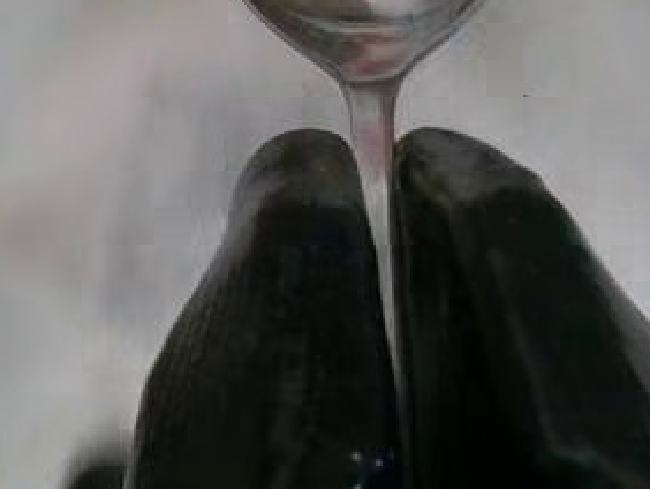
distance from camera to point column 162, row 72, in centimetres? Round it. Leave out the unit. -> 70
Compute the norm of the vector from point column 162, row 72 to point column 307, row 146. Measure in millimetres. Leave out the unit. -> 637
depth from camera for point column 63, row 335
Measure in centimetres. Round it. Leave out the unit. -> 66
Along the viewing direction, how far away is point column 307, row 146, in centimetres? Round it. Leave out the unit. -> 9
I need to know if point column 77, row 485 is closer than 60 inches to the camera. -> Yes
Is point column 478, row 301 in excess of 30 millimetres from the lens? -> Yes
